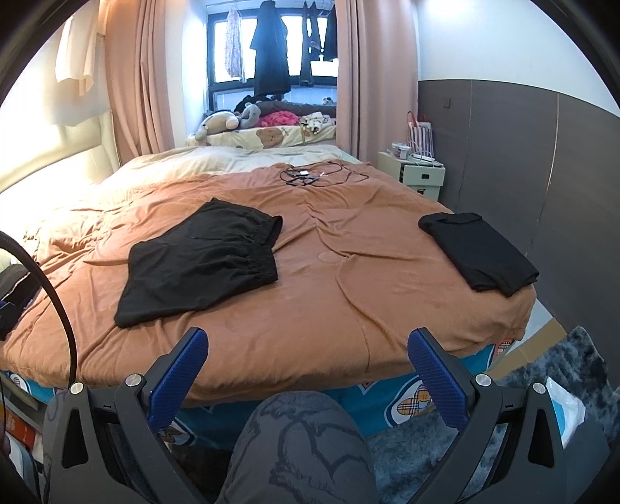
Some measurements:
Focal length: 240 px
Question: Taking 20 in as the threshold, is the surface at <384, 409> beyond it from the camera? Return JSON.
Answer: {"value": false}

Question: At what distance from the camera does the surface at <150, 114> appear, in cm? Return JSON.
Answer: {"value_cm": 128.6}

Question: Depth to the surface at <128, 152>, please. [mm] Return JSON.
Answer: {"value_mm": 1413}

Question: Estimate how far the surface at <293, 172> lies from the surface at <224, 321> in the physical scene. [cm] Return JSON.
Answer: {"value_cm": 84.1}

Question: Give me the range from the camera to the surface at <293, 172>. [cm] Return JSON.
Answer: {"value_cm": 103.1}

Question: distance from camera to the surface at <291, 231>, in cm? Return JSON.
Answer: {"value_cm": 58.8}

